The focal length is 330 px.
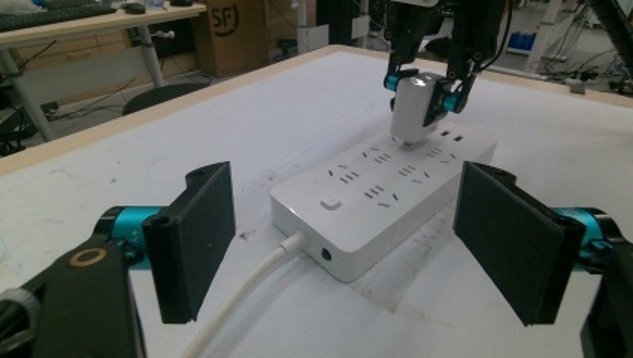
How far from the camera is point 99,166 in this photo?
1.072 ft

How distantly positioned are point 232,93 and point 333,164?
280 mm

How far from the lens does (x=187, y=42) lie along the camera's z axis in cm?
251.1

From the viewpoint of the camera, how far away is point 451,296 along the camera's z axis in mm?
205

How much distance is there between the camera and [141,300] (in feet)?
0.666

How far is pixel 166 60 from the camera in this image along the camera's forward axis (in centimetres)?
242.2

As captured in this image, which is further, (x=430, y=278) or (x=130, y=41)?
(x=130, y=41)

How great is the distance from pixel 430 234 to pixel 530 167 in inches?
6.22

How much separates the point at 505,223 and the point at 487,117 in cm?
38.9

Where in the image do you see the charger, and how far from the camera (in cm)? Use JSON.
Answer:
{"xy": [414, 109], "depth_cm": 26.8}

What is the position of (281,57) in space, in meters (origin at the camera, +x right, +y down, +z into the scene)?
(-0.330, -1.133, 3.012)

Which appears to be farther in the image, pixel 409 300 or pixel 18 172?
pixel 18 172

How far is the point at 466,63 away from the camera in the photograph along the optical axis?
0.246 metres

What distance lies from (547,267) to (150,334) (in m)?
0.199

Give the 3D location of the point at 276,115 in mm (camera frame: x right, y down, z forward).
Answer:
(-52, -82, 421)

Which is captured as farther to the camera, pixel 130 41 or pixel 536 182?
pixel 130 41

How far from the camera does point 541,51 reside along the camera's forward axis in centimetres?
250.2

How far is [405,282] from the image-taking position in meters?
0.213
